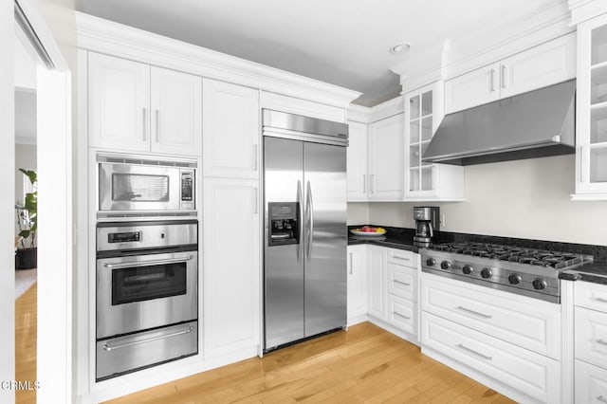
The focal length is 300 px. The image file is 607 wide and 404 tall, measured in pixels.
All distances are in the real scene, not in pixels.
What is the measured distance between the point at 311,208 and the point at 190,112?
1.35m

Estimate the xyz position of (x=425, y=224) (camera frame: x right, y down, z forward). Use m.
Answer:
(1.24, 0.23, 3.02)

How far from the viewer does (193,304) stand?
2.34 metres

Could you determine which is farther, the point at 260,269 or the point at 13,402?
the point at 260,269

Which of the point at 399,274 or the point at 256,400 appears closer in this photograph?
the point at 256,400

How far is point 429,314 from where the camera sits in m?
2.61

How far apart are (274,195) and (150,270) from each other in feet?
3.76

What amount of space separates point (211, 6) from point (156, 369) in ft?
8.85

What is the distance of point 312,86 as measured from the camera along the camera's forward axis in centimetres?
285

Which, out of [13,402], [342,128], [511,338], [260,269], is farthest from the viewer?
[342,128]

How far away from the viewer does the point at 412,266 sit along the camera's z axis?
284 cm

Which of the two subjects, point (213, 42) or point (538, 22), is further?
point (213, 42)

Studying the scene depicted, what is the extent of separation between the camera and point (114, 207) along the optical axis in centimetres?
205

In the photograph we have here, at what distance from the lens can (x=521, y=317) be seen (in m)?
1.99

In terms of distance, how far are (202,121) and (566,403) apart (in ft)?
10.1

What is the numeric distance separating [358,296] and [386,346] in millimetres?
606

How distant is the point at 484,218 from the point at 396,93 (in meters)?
1.93

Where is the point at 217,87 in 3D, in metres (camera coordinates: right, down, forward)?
(-0.70, -0.94, 2.44)

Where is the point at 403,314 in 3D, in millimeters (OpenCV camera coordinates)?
(985, 1106, 2928)

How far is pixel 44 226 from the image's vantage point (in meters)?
1.64

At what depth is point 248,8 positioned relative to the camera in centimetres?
218

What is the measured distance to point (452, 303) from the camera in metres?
2.42

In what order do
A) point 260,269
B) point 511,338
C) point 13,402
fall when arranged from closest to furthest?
point 13,402, point 511,338, point 260,269
